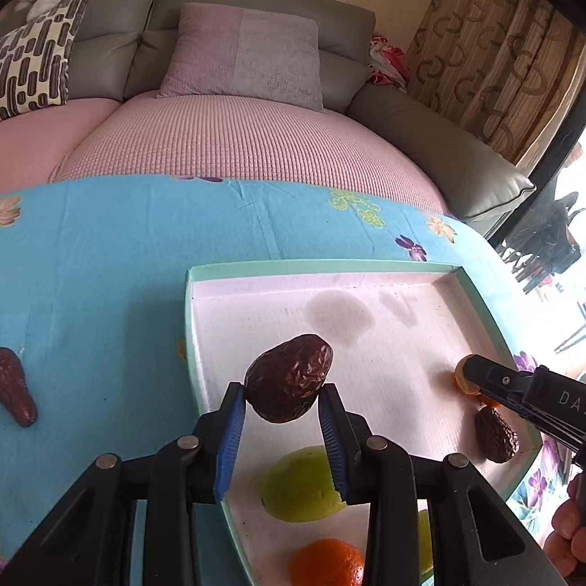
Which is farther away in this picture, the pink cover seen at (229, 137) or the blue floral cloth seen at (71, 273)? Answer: The pink cover, it's more distant.
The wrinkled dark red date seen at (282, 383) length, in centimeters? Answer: I'd say 4.3 centimeters.
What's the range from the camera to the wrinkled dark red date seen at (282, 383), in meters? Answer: I'd say 0.109 meters.
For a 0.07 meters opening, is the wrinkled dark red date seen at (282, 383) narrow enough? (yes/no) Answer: Yes
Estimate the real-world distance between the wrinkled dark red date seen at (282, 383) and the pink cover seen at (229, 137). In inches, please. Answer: My estimate is 14.8 inches.
